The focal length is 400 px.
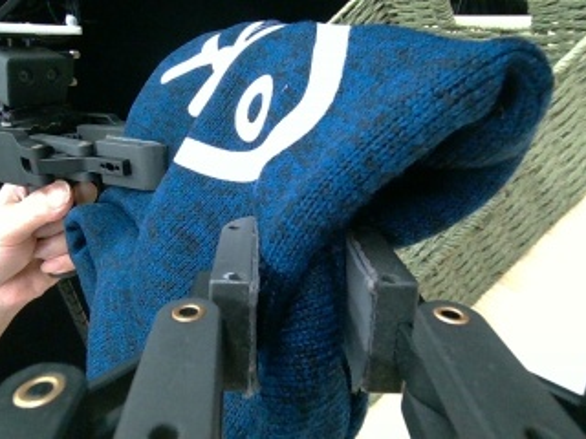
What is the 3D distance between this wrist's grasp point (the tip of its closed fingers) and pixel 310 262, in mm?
31

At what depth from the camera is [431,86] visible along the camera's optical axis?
7.1 cm

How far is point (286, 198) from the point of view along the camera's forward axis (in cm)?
8.2

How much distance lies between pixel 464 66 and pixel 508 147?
0.022 m

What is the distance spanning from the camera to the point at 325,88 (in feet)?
0.304

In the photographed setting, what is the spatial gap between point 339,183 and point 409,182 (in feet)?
0.090

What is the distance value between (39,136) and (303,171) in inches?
7.46

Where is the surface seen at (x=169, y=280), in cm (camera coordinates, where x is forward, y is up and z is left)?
(12.0, -1.9, 3.8)

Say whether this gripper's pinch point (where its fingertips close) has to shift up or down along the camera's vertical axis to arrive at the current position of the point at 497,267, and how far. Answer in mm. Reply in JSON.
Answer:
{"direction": "down", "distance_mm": 28}

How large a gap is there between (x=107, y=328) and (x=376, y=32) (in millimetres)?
136

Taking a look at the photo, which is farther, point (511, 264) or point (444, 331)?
point (511, 264)

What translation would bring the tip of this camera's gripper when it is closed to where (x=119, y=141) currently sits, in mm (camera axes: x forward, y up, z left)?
(84, 46, 87)

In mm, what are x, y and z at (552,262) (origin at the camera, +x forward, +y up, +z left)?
(294, -30, -179)

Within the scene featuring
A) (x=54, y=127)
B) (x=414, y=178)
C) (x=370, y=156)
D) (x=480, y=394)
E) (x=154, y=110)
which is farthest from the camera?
(x=54, y=127)

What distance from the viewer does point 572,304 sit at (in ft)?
0.895

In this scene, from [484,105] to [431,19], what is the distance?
40.1cm

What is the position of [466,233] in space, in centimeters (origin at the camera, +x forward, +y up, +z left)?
(25.9, -0.9, -10.7)

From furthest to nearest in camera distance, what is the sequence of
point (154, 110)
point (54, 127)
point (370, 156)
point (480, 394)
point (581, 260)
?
1. point (581, 260)
2. point (54, 127)
3. point (154, 110)
4. point (370, 156)
5. point (480, 394)

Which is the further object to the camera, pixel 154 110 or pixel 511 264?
pixel 511 264

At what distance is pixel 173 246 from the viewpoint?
12.0cm

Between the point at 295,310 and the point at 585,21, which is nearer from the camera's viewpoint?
the point at 295,310

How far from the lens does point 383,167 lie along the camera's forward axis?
74 mm

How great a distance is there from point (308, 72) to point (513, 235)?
24.1cm

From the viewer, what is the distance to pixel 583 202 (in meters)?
0.308

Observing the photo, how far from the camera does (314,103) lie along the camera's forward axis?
0.094m

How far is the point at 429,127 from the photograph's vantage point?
0.235 feet

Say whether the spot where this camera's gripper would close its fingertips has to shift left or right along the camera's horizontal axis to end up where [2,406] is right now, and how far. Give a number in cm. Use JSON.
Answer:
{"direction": "left", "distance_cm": 3.4}
